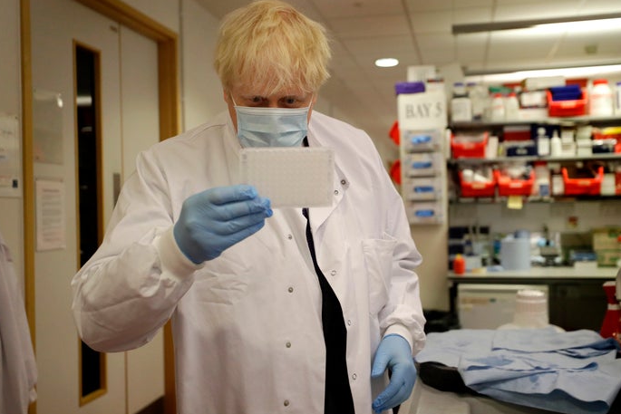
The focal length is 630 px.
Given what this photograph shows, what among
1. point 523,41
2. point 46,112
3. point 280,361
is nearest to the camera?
point 280,361

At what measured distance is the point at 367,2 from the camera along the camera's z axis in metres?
4.59

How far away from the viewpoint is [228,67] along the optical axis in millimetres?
1222

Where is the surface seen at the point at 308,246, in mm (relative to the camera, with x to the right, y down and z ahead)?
(-4, 84, 1324)

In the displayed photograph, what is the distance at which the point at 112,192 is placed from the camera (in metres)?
3.42

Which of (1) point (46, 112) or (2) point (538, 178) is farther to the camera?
(2) point (538, 178)

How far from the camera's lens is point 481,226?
5002 millimetres

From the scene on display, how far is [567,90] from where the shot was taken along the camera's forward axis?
455 centimetres

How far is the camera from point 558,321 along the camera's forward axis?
4.28 m

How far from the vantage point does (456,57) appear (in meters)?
6.59

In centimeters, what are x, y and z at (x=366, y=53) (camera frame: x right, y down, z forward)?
(56, -152, 625)

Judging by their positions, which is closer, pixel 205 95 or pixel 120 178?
pixel 120 178

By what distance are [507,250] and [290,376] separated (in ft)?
12.0

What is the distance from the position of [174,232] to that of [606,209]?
4.65 meters

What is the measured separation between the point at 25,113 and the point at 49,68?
380 mm

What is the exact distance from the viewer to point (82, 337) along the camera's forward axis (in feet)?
3.71

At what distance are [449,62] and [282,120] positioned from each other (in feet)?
19.6

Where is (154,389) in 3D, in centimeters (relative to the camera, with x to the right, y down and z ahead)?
(-95, 111, 381)

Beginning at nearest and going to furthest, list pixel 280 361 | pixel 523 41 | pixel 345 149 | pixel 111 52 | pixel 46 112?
pixel 280 361 < pixel 345 149 < pixel 46 112 < pixel 111 52 < pixel 523 41

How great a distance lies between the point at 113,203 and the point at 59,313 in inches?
28.8

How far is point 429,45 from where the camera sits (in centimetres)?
599

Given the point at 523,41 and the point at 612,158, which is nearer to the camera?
the point at 612,158

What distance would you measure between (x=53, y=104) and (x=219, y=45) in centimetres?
195
